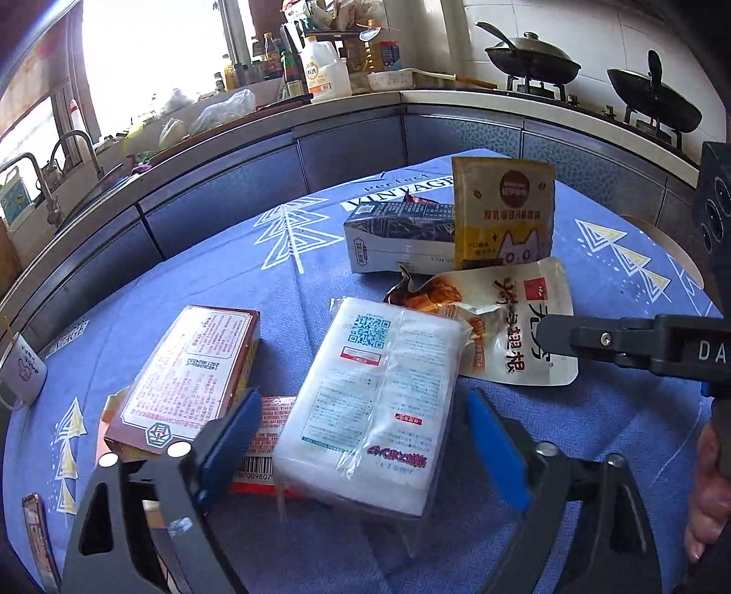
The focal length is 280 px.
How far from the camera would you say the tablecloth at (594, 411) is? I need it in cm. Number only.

11.8

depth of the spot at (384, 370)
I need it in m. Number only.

0.115

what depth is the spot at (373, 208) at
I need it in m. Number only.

0.199

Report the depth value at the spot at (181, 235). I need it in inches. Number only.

19.0

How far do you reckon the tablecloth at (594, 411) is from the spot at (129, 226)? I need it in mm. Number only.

697

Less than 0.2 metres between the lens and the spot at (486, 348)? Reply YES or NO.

YES

